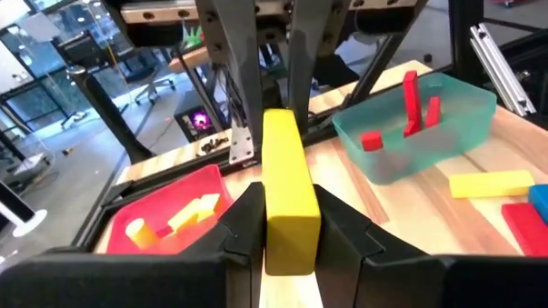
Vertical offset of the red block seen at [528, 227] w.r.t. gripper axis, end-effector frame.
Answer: Down by 11.0 centimeters.
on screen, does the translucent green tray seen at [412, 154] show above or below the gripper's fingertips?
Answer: Above.
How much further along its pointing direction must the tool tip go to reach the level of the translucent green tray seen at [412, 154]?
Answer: 25.6 centimeters.
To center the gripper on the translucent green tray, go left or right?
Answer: Right.
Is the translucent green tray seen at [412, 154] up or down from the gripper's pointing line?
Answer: Down.
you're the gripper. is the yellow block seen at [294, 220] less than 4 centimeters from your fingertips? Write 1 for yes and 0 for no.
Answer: 1
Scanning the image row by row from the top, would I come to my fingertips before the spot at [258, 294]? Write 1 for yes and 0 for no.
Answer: 1.
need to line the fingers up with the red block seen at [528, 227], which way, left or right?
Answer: Right.
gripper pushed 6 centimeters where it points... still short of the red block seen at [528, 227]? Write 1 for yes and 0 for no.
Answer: 1
